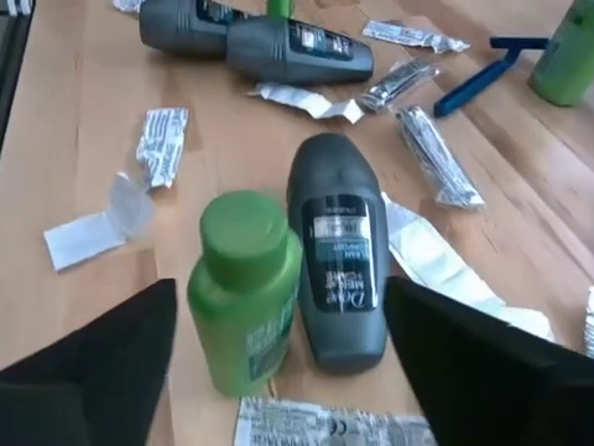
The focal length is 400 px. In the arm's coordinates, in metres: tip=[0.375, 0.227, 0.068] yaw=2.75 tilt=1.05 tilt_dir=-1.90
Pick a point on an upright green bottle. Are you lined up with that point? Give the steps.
Upright green bottle: pixel (244, 291)
Going straight down, the gripper lands at: (287, 291)
Gap right in the image ≈ -0.012 m
Gap up in the image ≈ -0.003 m
Image right, in the arm's axes = (cos(yaw), sin(yaw)) = (cos(2.75), sin(2.75)) = (-0.924, 0.382)
Image up, in the arm's axes = (-sin(yaw), cos(yaw)) = (-0.382, -0.924)
Move = gap right * image right + gap up * image up = -0.012 * (-0.924, 0.382) + (-0.003) * (-0.382, -0.924) = (0.012, -0.002) m
Goal = tip + move = (0.375, 0.227) + (0.012, -0.002) = (0.387, 0.225) m
Length of the move = sqrt(0.012^2 + (-0.002)^2) = 0.012 m
Lined up (within 0.02 m)? 0.012 < 0.02, so yes
